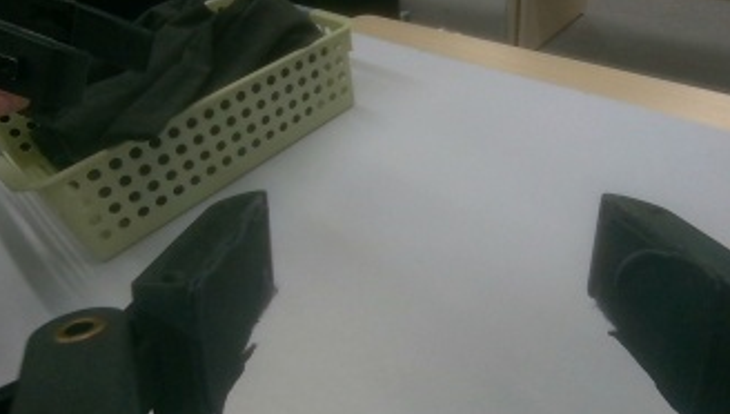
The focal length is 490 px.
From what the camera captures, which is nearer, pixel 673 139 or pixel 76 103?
pixel 76 103

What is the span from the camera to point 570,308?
28.0 centimetres

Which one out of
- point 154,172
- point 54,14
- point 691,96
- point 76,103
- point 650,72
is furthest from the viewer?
point 650,72

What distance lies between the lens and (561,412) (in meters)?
0.239

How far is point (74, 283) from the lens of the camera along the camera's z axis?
354 millimetres

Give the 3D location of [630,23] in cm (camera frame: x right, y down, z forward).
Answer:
(114.1, -78.8, 198.7)

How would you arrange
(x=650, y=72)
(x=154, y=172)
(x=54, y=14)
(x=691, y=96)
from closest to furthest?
(x=54, y=14) < (x=154, y=172) < (x=691, y=96) < (x=650, y=72)

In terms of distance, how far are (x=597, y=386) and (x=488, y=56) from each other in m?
0.423

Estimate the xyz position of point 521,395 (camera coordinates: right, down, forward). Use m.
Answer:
(0.081, 0.097, 0.249)

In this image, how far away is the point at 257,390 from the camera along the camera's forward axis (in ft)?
0.895

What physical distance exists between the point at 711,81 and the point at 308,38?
1.749 meters

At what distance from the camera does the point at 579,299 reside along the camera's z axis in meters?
0.283

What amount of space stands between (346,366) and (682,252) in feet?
0.771

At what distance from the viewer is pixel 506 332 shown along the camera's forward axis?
0.905 feet

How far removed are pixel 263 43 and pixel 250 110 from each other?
0.056m

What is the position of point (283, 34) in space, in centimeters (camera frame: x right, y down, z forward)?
(-6.7, -14.4, 40.2)

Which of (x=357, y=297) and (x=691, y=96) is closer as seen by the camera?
(x=357, y=297)

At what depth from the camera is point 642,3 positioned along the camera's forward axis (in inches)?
83.04

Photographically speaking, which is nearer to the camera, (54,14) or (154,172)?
(54,14)

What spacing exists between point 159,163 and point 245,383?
177 millimetres

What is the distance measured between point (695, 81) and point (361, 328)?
1.826m

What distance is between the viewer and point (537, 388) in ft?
0.817

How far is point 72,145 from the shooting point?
0.333 meters
